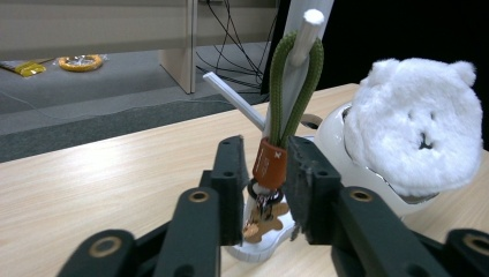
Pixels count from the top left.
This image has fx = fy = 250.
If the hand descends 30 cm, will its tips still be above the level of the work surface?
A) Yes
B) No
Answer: B) No
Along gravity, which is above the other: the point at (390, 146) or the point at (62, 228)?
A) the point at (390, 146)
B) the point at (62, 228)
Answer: A) the point at (390, 146)
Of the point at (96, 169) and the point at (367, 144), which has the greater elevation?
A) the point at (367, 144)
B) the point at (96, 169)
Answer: A) the point at (367, 144)
